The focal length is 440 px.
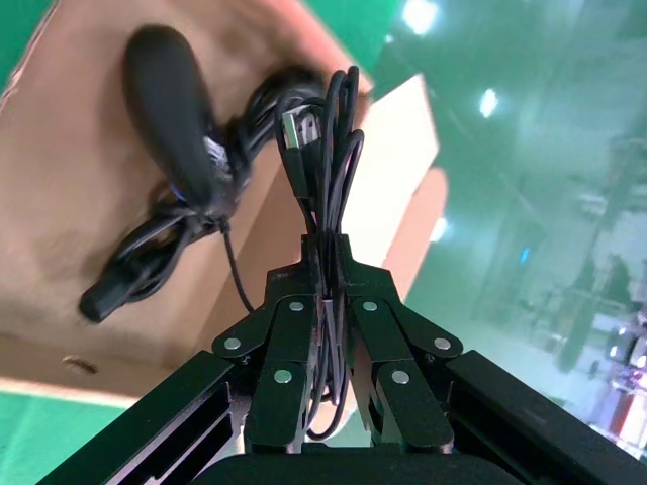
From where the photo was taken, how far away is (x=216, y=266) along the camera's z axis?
11.76 inches

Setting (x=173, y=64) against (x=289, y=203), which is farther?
(x=289, y=203)

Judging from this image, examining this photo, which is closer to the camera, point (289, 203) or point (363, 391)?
point (363, 391)

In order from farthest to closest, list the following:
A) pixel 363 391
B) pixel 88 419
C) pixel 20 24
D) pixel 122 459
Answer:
pixel 88 419 → pixel 20 24 → pixel 363 391 → pixel 122 459

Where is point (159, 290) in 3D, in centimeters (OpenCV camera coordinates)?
(-10.3, 3.0, 27.2)

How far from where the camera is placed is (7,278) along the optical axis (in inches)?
8.31

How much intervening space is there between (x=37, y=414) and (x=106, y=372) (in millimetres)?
46

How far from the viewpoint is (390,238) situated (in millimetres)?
427

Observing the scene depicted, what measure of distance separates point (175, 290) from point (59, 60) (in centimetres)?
14.4

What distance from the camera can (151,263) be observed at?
25.5 cm

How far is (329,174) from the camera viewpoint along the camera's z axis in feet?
0.463

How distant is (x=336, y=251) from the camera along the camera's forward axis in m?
0.142

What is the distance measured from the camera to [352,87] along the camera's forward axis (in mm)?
141

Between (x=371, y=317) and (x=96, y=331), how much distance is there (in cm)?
20.3

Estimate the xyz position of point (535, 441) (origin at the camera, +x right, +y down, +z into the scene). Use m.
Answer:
(0.037, 0.035, 0.078)

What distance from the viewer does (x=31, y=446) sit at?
239 mm

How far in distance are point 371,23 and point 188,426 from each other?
0.361 metres

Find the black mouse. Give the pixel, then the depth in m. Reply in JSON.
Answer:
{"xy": [169, 101], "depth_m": 0.225}

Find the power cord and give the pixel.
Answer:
(133,265)
